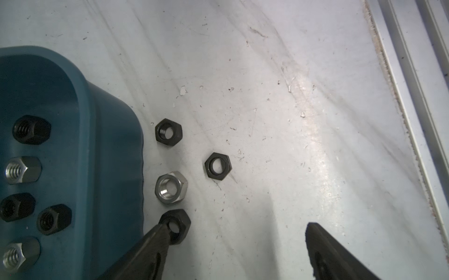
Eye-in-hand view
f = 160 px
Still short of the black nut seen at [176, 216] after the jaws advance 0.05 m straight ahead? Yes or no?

No

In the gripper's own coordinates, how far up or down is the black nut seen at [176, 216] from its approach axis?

Down: 0.022 m

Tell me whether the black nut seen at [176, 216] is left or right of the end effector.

Left

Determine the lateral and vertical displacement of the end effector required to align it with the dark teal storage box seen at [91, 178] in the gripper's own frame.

Left: 0.072 m and up: 0.035 m

